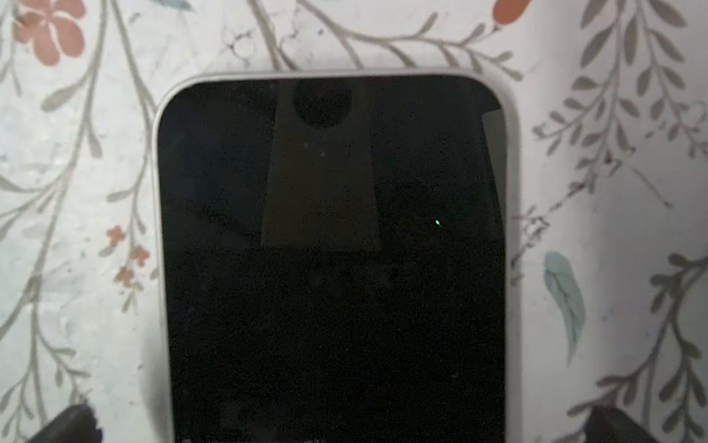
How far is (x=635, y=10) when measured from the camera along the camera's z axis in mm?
104

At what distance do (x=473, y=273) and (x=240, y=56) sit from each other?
6.7 cm

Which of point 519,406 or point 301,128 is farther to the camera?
point 519,406

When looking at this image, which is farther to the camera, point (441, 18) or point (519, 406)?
point (519, 406)

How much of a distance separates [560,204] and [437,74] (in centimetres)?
3.9

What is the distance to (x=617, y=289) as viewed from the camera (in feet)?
0.39

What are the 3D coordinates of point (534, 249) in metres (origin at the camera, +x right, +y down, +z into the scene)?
(0.041, 0.005, 0.115)

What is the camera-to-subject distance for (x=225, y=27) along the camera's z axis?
100 millimetres

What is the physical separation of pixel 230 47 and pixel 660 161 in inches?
3.84

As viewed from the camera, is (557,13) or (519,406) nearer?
(557,13)

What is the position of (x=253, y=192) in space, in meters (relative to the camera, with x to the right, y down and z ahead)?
(-0.021, -0.006, 0.105)

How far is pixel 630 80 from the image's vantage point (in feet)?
0.35

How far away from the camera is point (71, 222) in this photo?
10.8 centimetres

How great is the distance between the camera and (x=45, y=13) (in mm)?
97

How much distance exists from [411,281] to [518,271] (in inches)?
0.99

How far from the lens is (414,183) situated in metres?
0.11

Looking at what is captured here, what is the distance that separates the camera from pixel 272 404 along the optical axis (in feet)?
0.39

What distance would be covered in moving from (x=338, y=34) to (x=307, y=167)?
0.088 feet

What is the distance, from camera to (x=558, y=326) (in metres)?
0.12

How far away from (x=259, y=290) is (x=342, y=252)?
20mm

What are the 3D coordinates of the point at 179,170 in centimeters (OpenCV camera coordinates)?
(-3.7, -1.0, 10.3)
